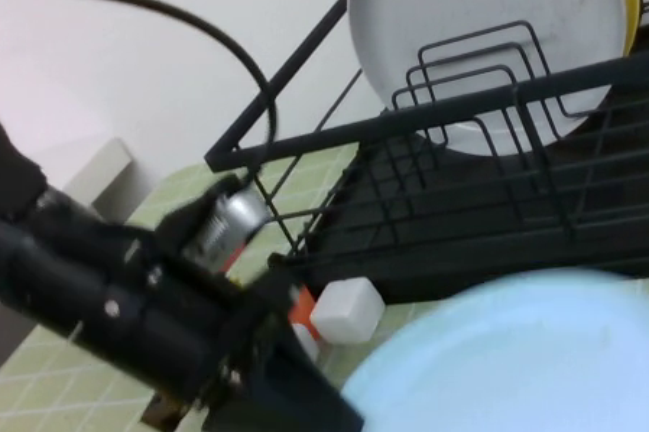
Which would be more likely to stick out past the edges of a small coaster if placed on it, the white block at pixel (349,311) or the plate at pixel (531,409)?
the plate
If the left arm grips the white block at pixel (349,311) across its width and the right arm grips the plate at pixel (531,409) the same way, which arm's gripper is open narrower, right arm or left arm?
left arm
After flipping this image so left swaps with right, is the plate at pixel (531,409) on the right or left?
left
